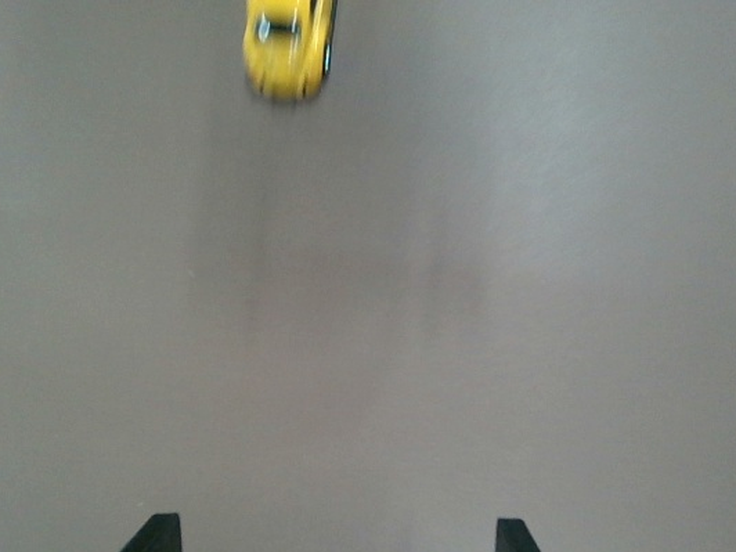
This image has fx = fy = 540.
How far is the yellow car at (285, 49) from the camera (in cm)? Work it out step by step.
Actual span ~ 4.9 cm
Edge pixels: (244, 49), (331, 49)
Apparent span = 331 - 244 = 87 px
Depth = focal length * actual span / apparent span = 540 * 4.9 / 87 = 30.4 cm
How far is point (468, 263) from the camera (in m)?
0.292
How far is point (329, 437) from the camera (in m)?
0.292
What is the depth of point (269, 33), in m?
0.288
